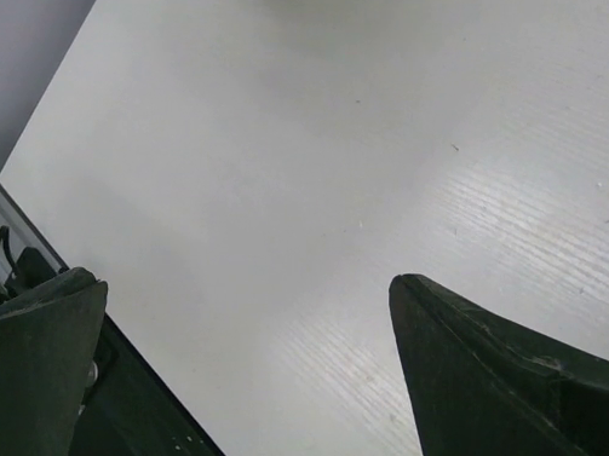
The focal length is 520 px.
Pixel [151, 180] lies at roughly 52.5 cm from the camera.
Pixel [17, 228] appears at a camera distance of 61.4 cm.
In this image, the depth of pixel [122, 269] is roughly 52.1 cm.
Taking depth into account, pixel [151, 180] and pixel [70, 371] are 42.8 cm apart.
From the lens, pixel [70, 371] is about 11.8 cm away.
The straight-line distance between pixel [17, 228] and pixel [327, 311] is 42.9 cm.
